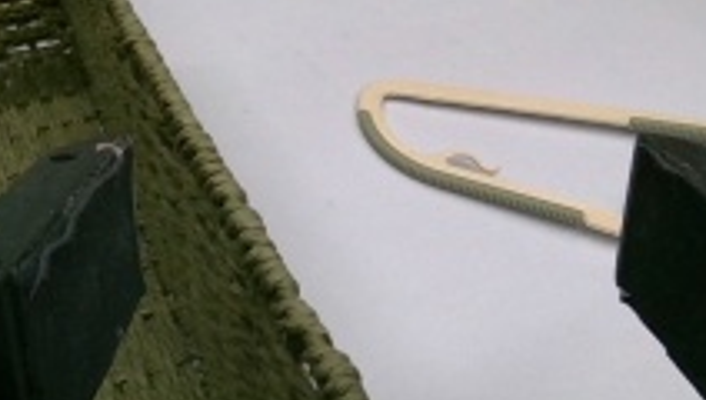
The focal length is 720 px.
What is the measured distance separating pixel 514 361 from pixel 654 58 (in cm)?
23.7

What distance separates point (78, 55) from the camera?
370 millimetres

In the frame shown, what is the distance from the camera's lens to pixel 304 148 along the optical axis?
1.120 ft

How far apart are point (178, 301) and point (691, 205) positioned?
0.20m

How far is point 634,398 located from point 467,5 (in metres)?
0.27

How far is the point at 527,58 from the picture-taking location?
40.9cm

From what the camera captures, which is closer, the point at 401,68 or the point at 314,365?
the point at 314,365

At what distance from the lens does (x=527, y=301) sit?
28.4 cm

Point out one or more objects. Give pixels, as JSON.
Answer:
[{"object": "basket wall", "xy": [181, 168]}]

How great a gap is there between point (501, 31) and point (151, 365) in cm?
28.5

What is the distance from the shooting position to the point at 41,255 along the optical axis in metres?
0.07

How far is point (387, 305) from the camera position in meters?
0.28

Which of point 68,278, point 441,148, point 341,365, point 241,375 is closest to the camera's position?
point 68,278

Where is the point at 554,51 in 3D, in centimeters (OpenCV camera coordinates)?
(11.6, -8.6, 41.7)

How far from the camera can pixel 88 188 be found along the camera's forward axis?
0.287ft

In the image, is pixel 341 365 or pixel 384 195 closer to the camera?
pixel 341 365

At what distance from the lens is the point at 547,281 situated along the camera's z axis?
292 millimetres

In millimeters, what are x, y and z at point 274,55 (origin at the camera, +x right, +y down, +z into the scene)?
(-43, -80, 396)
